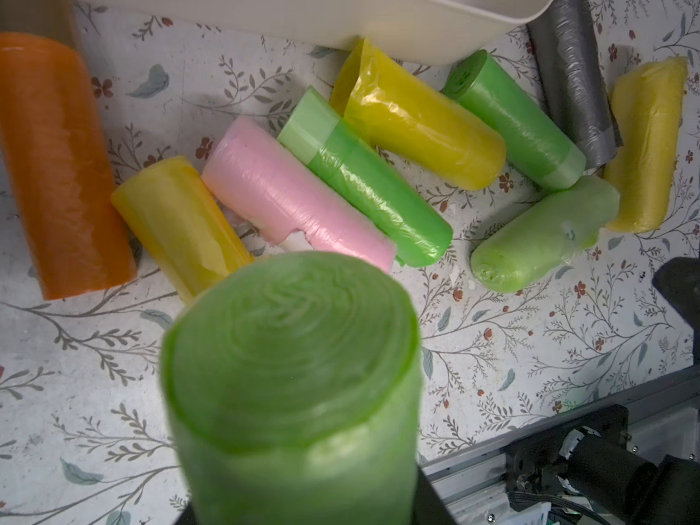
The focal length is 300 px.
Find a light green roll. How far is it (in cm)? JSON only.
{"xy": [544, 154], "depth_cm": 26.5}
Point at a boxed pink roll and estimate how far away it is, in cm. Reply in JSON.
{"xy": [254, 176], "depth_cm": 17.2}
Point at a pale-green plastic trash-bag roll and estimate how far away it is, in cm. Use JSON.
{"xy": [538, 241], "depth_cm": 24.9}
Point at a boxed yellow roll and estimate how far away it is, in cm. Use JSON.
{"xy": [649, 90], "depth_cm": 30.2}
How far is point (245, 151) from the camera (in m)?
0.169
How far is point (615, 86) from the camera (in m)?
0.335
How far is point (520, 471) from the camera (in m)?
0.321
